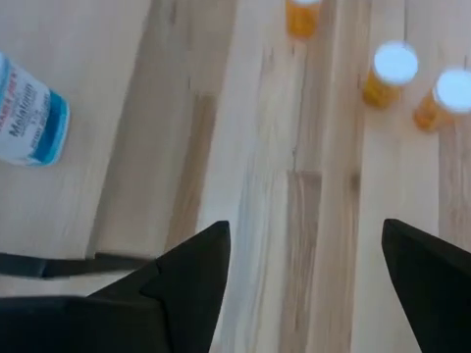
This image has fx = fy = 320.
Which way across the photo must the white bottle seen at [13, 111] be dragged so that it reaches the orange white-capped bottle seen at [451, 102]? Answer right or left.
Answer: Right
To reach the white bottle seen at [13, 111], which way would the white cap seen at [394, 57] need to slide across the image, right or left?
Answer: Left
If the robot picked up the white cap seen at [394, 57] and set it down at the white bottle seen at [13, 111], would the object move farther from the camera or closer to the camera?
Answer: Closer
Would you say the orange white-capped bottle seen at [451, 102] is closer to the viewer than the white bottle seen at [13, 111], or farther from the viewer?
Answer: Farther
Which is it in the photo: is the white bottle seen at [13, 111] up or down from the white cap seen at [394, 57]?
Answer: Down
